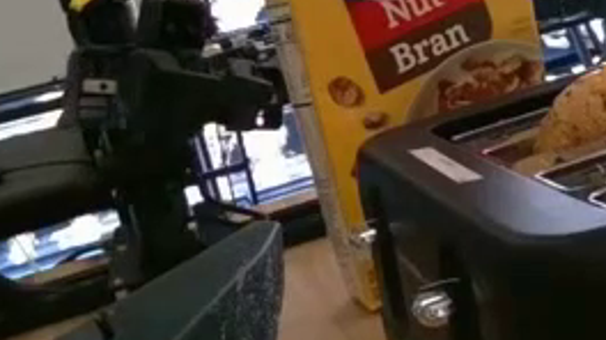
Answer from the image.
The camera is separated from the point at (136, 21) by 0.667 meters.
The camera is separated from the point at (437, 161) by 0.353 meters.
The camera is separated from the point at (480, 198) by 0.288 meters.
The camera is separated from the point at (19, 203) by 1.045 meters.
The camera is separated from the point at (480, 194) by 0.294 meters.
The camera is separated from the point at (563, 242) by 0.235 meters.
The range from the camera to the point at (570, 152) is 0.355 meters.
